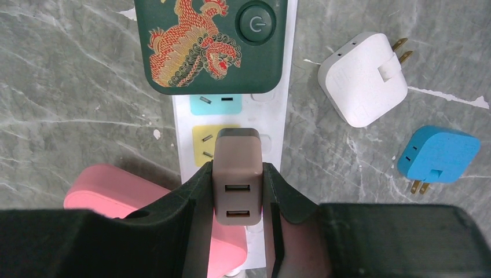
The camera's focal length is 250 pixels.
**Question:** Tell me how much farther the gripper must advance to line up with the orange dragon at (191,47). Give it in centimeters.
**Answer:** 0.5 cm

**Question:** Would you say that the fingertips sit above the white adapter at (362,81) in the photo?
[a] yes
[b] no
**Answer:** b

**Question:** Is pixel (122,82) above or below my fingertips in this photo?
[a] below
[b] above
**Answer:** b

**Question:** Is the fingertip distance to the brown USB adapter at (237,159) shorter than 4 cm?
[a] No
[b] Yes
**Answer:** b

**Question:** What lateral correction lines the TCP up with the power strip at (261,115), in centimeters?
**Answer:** 1.4 cm right

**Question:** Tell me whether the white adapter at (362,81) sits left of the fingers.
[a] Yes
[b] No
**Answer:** b

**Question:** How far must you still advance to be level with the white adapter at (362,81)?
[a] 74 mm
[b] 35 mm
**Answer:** a

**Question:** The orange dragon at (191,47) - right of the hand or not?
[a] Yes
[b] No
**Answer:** b

